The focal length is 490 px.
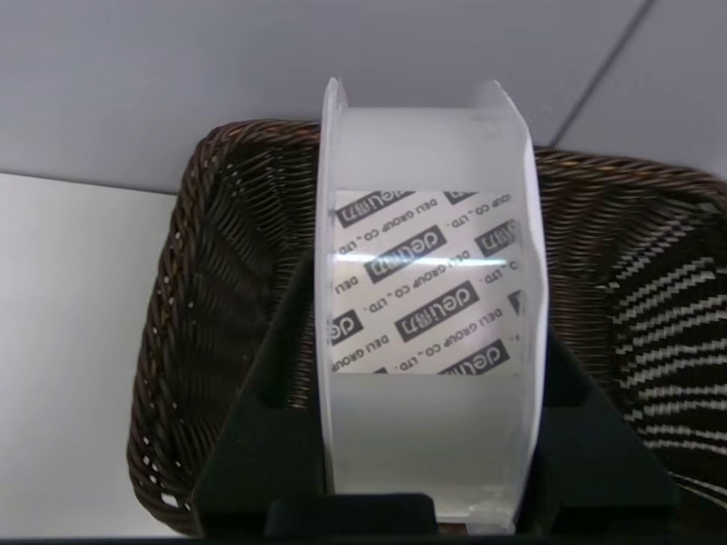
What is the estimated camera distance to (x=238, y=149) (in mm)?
261

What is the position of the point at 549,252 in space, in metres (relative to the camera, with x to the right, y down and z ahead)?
(0.125, -0.013, 0.328)

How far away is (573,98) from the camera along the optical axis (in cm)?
23.5

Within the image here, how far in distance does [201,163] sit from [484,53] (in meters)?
0.147

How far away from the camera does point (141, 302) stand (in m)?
0.331

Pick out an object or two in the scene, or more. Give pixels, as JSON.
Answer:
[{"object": "roll", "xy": [433, 288]}]

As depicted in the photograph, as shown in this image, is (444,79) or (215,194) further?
(215,194)

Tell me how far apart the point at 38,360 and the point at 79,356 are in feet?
0.084

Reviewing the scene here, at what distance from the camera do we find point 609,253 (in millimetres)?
324

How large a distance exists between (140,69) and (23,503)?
0.836 feet

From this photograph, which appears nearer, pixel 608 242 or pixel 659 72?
pixel 659 72

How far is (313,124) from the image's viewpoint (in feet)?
0.869

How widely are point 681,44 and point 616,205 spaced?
0.324ft

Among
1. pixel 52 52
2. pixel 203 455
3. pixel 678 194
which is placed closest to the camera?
pixel 203 455

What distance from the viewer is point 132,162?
330 mm

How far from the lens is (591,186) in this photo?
27.0 cm

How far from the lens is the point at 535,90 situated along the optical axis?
233 millimetres

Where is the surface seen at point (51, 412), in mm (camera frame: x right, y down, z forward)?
(-194, 87, 299)
